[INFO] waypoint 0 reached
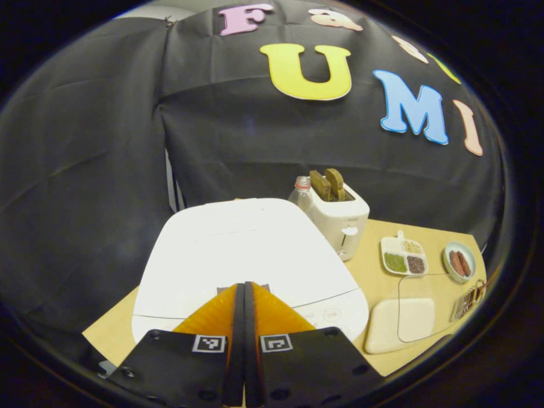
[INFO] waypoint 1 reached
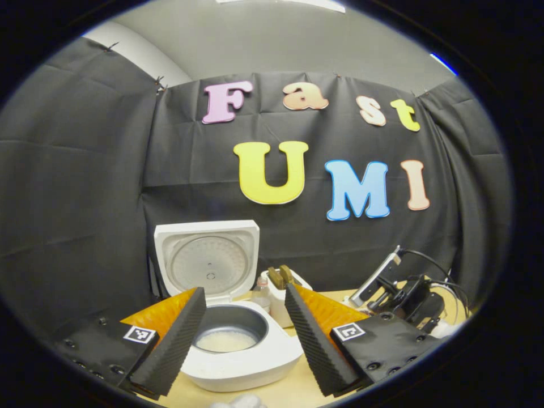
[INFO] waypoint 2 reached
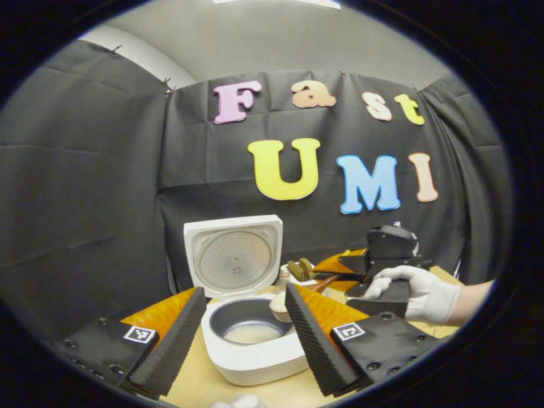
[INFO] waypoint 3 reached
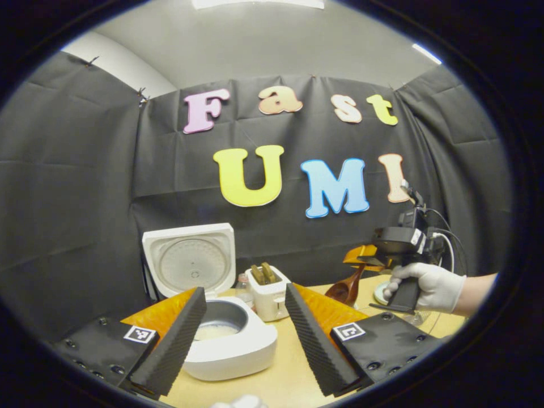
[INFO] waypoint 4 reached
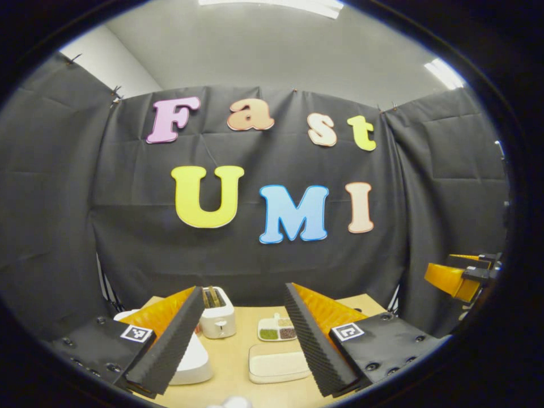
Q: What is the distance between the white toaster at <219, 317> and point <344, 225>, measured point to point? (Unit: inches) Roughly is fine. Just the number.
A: 33
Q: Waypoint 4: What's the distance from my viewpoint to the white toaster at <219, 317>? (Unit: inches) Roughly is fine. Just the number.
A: 20
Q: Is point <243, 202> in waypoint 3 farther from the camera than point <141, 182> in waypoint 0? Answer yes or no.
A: Yes
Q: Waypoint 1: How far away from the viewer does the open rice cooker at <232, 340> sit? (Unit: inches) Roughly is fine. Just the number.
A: 14
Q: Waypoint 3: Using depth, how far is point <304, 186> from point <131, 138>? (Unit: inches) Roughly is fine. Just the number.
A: 44
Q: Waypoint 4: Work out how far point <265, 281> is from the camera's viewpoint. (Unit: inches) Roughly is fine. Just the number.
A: 36
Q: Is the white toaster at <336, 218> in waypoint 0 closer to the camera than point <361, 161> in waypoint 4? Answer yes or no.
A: Yes
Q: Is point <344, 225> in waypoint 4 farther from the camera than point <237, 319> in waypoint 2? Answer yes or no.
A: Yes
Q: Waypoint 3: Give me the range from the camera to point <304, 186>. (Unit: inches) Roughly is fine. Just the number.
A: 36
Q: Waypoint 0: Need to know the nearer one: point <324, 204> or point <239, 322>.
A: point <239, 322>
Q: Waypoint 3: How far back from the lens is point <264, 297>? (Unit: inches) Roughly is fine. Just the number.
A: 21
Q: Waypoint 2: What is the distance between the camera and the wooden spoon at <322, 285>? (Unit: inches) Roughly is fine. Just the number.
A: 9
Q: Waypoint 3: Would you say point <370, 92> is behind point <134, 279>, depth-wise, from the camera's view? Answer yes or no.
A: Yes
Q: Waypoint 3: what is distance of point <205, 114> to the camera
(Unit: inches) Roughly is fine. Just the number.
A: 37
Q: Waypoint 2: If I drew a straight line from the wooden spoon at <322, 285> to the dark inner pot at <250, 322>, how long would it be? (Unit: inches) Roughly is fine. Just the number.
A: 15
